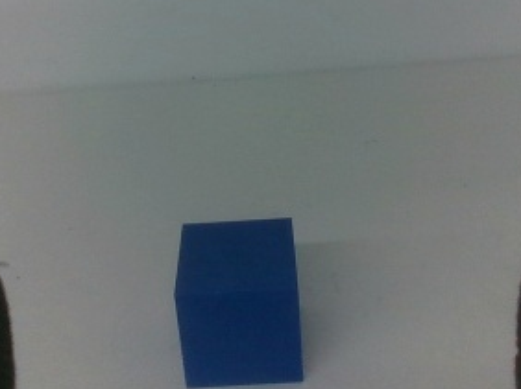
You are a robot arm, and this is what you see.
Does the blue cube measure less than 2.7cm from side to side?
no

What distance separates the blue cube from the camera in cm? Roughly is fine.
approx. 34cm

